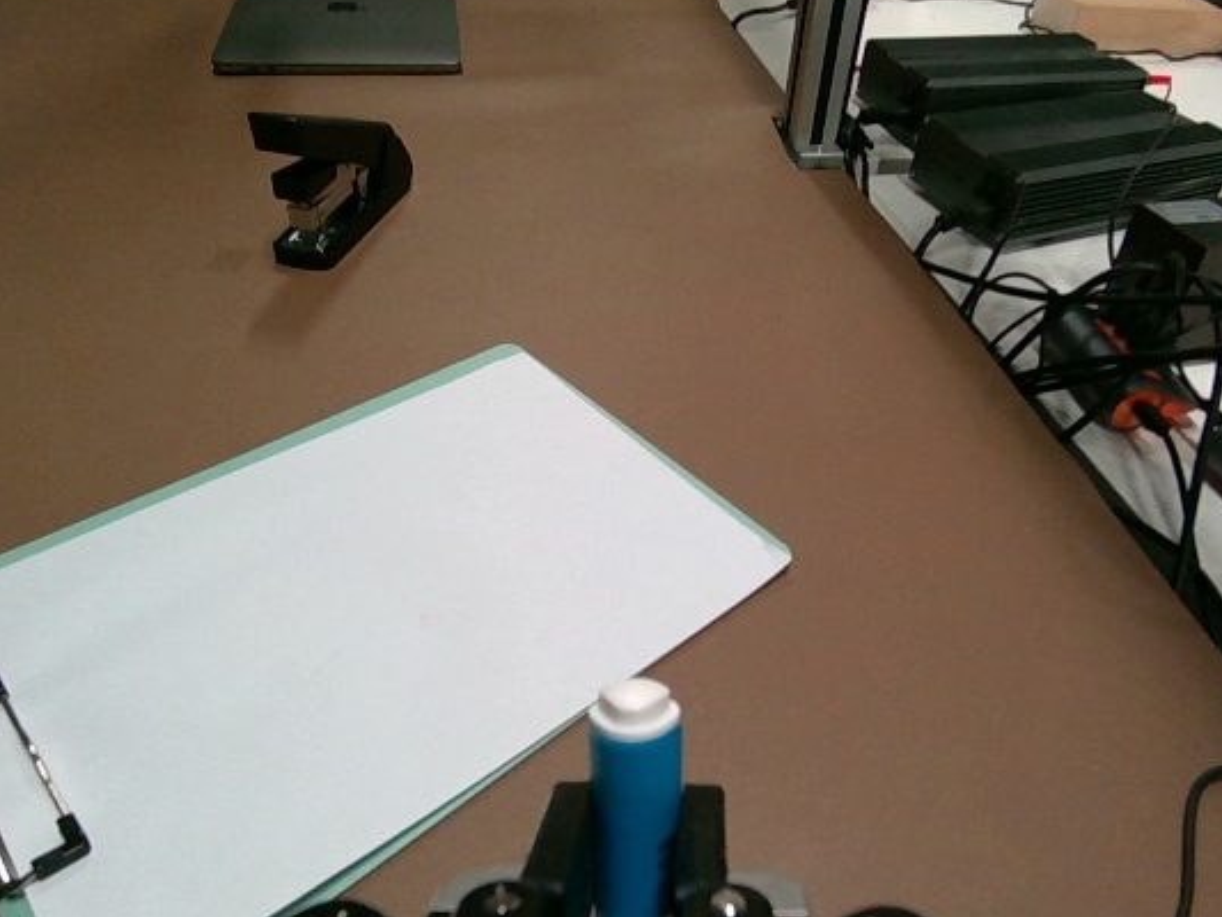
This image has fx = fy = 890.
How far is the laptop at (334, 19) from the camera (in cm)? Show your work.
Actual size ≈ 21.1 cm
Opposite edges: (228, 19), (455, 19)
Size in pixels = 455 − 228 = 227 px
Depth = focal length × actual size / size in pixels = 890 × 21.1 / 227 = 82.7 cm
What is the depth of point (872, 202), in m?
0.693
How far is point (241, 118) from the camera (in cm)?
70.7
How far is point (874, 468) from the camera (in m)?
0.463
